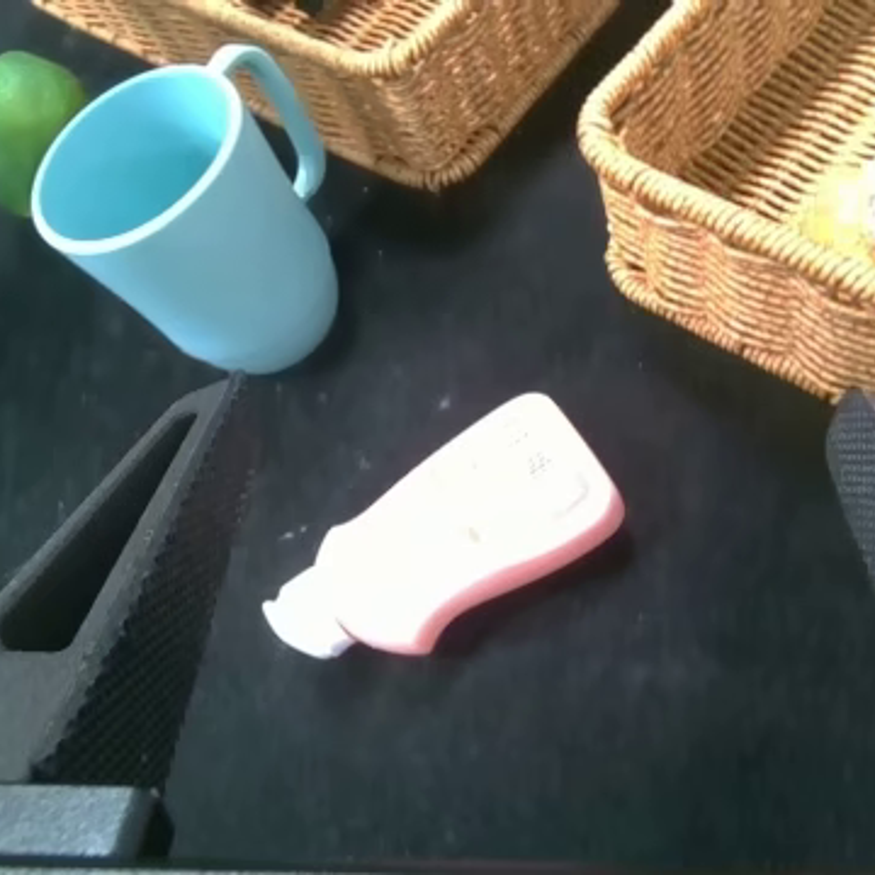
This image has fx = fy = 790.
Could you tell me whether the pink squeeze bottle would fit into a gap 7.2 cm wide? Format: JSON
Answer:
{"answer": true}
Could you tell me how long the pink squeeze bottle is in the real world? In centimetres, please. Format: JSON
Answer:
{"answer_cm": 11.1}
